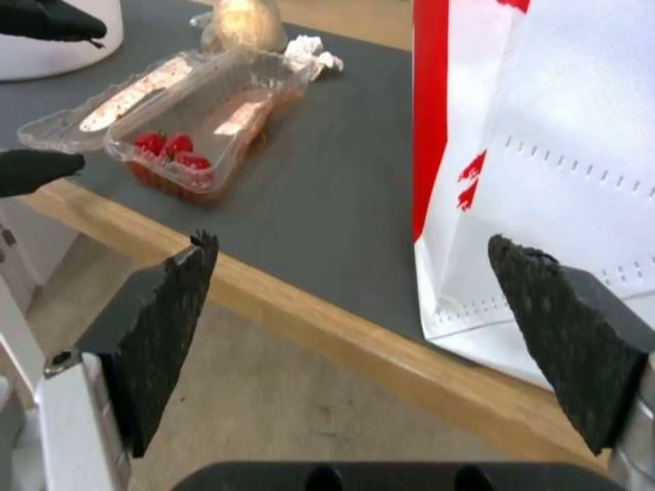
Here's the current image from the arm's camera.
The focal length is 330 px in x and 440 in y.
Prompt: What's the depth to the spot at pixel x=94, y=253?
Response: It's 124.8 centimetres away.

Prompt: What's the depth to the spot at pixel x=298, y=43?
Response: It's 41.4 centimetres away.

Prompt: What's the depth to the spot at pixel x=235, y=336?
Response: It's 108.8 centimetres away.

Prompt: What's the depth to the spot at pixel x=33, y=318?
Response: It's 106.8 centimetres away.

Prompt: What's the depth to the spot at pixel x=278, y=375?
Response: It's 102.4 centimetres away.

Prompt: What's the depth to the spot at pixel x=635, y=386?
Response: It's 7.6 centimetres away.

